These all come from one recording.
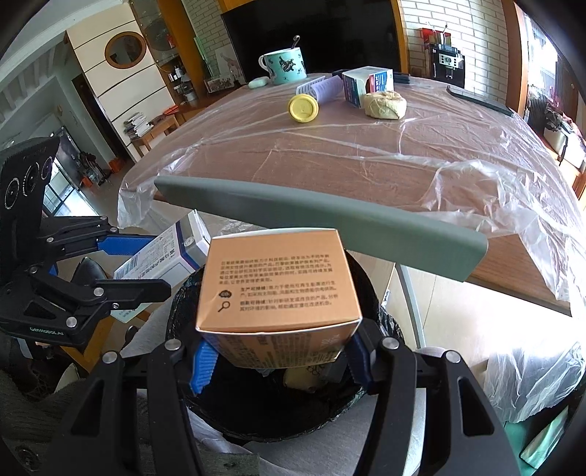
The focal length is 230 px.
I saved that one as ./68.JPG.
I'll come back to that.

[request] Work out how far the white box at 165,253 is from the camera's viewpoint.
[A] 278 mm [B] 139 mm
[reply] [B]
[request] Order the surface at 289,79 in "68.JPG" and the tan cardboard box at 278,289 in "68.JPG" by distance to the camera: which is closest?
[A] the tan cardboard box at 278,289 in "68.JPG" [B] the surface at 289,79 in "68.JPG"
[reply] [A]
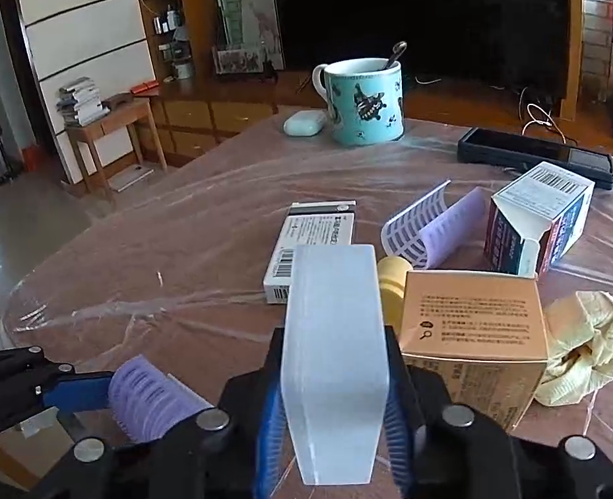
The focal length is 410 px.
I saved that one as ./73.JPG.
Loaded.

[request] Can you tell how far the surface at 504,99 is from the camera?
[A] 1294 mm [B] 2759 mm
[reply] [A]
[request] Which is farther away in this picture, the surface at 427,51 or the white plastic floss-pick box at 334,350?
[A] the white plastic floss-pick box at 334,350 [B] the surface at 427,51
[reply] [B]
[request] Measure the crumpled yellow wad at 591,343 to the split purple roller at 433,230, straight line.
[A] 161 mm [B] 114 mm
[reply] [B]
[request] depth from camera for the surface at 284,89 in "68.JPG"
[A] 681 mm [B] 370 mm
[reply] [B]
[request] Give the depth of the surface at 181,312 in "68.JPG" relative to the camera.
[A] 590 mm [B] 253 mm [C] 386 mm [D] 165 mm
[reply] [B]
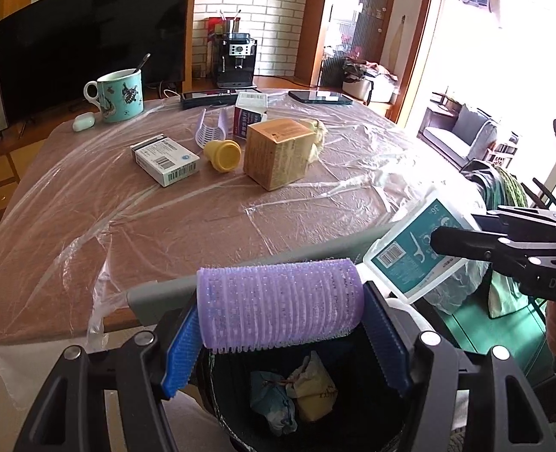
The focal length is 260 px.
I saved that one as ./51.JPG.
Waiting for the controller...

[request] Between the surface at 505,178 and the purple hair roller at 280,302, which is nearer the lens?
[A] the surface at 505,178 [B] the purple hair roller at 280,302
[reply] [B]
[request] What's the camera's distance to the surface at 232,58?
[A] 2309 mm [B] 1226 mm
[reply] [B]
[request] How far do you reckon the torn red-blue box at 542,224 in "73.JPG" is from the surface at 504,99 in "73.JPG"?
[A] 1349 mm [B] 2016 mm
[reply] [A]
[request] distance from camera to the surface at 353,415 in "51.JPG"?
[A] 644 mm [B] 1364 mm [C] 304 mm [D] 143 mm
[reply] [C]
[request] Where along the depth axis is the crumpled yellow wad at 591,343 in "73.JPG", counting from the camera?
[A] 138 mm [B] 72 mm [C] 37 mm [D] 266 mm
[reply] [A]
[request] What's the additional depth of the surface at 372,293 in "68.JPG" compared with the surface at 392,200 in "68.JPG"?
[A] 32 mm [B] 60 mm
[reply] [B]
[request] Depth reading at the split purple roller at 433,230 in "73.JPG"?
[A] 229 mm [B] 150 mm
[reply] [A]
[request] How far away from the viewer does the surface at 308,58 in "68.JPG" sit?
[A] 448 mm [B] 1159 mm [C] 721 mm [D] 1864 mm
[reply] [B]
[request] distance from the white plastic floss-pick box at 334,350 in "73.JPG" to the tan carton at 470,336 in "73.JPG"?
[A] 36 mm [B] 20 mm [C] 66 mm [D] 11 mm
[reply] [C]
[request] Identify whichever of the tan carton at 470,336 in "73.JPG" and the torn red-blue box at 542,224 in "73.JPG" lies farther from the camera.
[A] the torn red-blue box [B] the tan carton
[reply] [A]
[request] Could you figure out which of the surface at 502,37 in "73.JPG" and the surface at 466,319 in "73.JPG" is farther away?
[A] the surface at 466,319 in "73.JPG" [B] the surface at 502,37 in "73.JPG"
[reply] [B]
